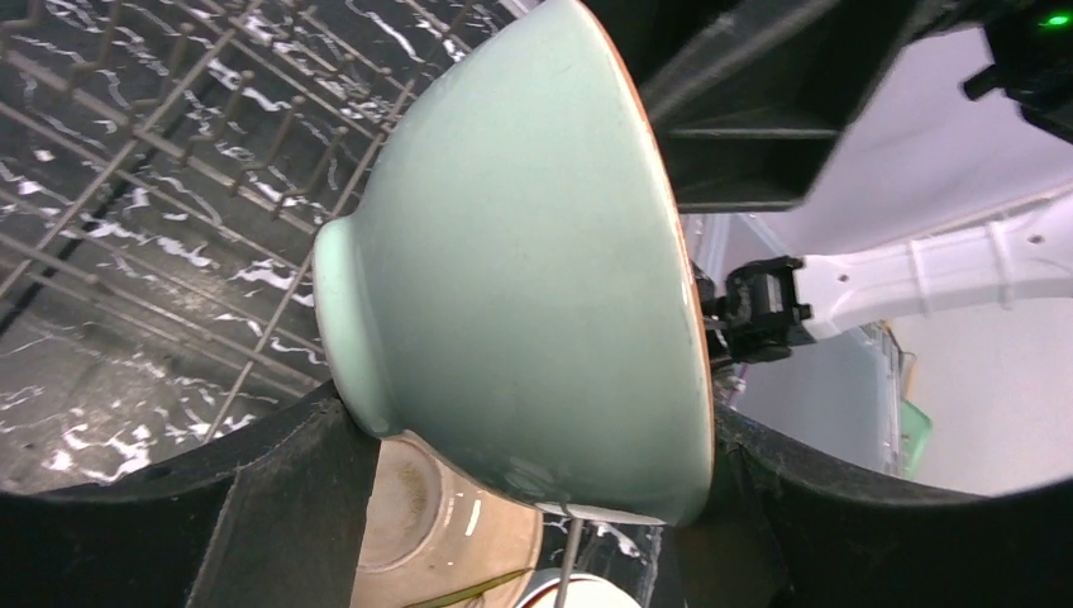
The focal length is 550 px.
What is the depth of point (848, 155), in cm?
68.1
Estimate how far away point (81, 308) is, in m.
0.292
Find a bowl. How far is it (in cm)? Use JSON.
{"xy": [504, 290], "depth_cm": 8.3}
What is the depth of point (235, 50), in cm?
38.5
